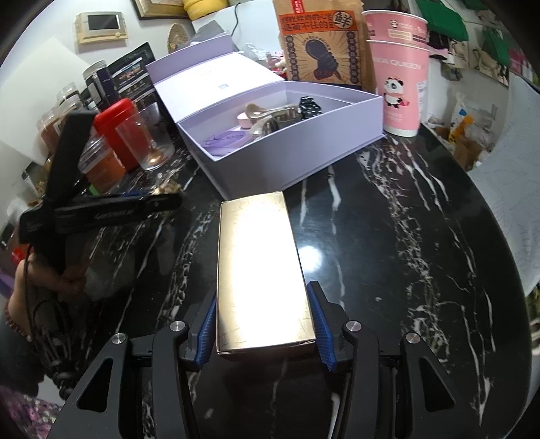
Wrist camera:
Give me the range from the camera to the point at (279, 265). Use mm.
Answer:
104 mm
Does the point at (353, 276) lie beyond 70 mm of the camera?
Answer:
Yes
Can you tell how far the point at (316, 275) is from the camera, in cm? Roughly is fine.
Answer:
14 cm
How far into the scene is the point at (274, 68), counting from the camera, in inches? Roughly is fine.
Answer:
19 in
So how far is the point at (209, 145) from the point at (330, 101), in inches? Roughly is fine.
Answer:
8 in
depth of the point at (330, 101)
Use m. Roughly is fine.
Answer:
0.27 m
